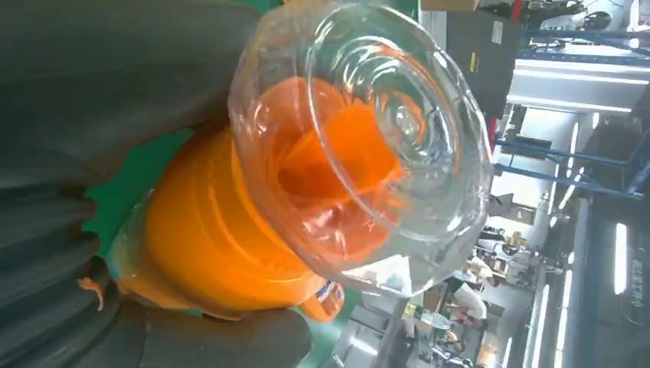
[request] depth from camera for the surface at (434, 27)
(A) 89.7 cm
(B) 149.5 cm
(C) 32.3 cm
(D) 53.8 cm
[reply] A
